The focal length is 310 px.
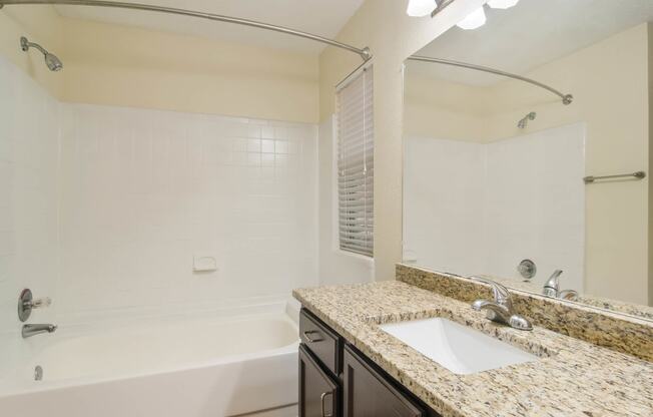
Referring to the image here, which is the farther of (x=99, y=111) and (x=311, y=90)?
(x=311, y=90)

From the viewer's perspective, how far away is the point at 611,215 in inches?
33.5

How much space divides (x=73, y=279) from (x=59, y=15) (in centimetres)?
174

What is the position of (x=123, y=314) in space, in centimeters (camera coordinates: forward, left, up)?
(220, 142, -74)

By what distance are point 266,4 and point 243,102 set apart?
729 millimetres

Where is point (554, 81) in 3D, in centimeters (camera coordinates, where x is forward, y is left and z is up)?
(97, -71, 39)

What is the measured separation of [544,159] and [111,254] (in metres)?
2.55

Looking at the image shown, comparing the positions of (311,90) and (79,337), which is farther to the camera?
(311,90)

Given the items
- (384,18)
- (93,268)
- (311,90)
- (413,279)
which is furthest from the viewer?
(311,90)

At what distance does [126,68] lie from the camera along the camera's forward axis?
2.23 metres

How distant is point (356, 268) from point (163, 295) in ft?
4.67

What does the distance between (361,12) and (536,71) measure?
135cm

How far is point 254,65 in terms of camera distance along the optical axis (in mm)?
2539

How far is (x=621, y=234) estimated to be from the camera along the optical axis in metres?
0.83

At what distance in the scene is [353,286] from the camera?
142 cm

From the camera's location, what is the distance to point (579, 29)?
0.92 meters

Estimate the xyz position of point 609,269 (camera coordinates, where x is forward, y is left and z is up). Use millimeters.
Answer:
(854, -768, -164)

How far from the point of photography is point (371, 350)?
0.79 meters

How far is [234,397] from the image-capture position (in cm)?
160

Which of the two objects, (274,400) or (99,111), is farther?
(99,111)

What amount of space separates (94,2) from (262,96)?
1.24 metres

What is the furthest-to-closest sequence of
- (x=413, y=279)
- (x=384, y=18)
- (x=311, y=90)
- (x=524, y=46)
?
(x=311, y=90) > (x=384, y=18) > (x=413, y=279) > (x=524, y=46)

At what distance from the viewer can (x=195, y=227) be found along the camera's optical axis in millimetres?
2398
